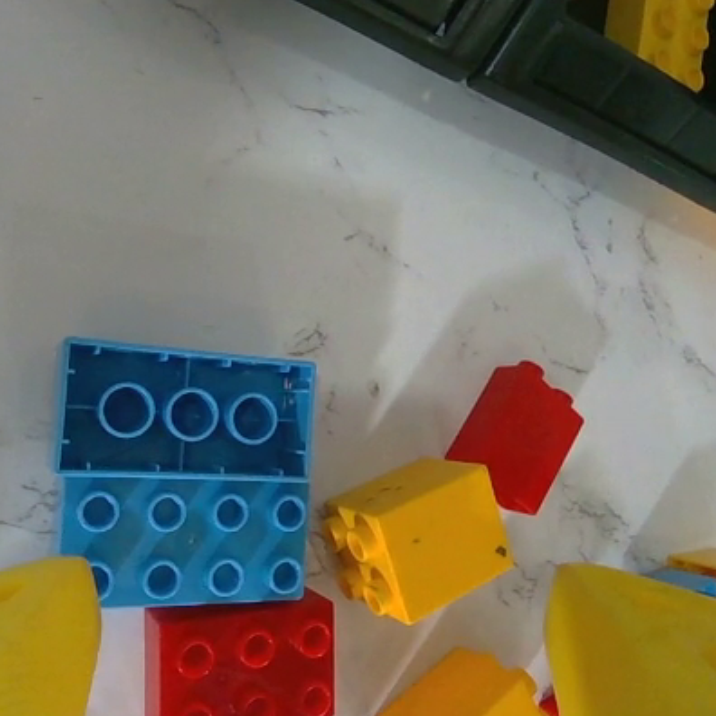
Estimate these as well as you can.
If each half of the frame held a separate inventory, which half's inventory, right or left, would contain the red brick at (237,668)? left
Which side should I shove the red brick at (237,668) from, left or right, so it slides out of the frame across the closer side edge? right
